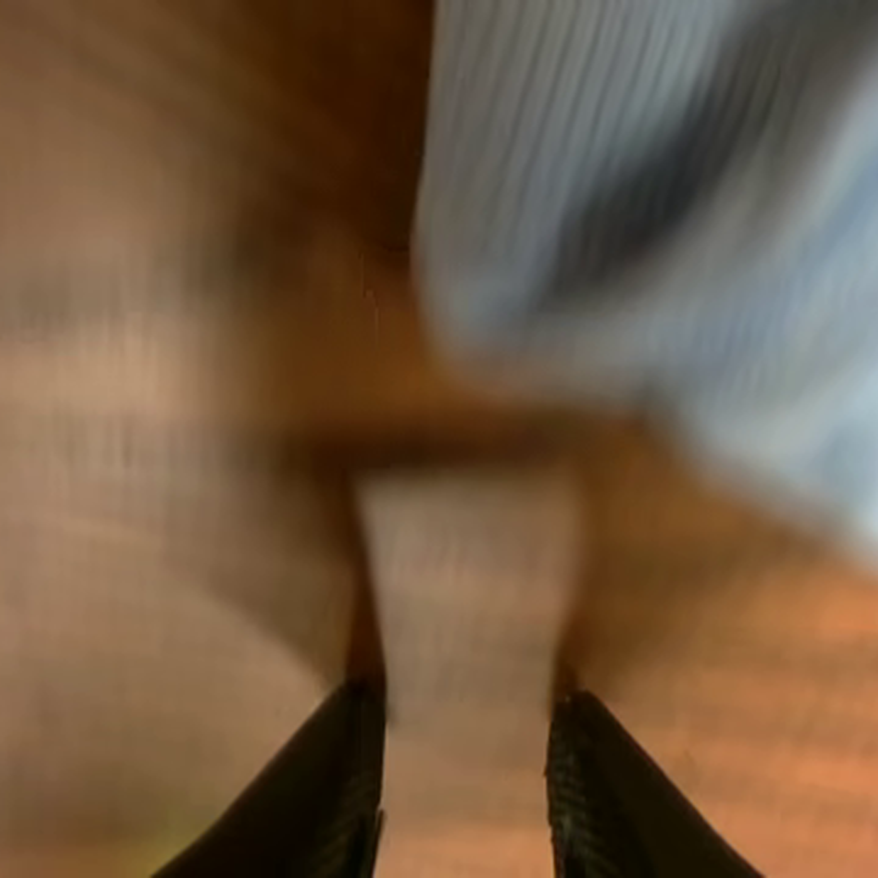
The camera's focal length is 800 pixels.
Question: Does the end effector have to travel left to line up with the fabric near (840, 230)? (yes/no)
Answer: No.

